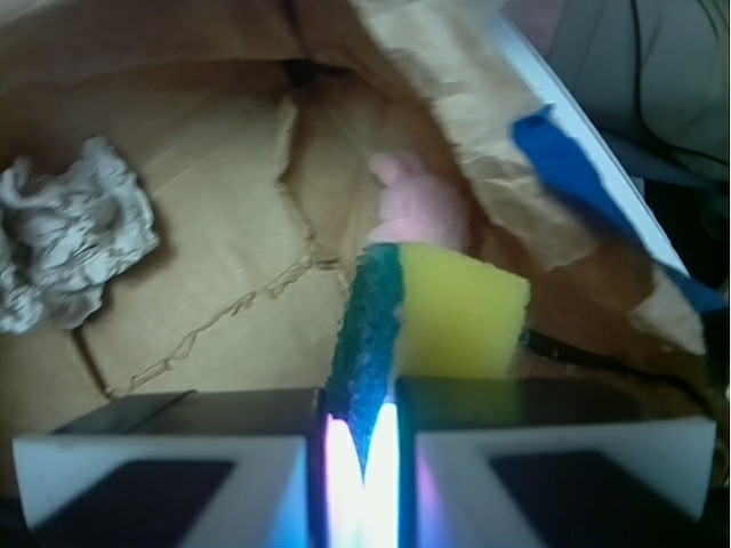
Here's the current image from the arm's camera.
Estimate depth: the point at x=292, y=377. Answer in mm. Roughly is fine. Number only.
167
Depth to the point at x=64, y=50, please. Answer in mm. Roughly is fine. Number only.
108
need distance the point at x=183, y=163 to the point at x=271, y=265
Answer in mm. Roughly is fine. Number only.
60
